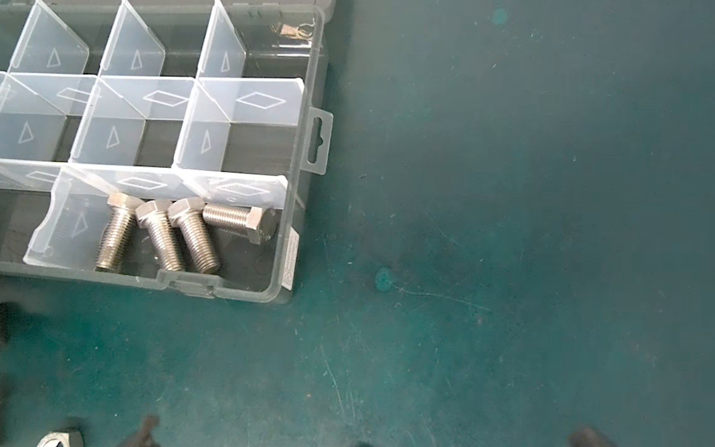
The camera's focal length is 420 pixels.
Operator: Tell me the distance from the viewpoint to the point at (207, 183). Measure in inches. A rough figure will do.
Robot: 11 in
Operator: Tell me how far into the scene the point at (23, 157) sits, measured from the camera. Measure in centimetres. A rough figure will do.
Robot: 32 cm
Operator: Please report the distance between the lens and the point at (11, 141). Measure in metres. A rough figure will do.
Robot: 0.31 m
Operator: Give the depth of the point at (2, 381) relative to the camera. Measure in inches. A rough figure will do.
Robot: 12 in
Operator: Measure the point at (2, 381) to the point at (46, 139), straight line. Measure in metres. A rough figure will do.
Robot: 0.17 m
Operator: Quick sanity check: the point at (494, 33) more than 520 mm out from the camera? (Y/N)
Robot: N
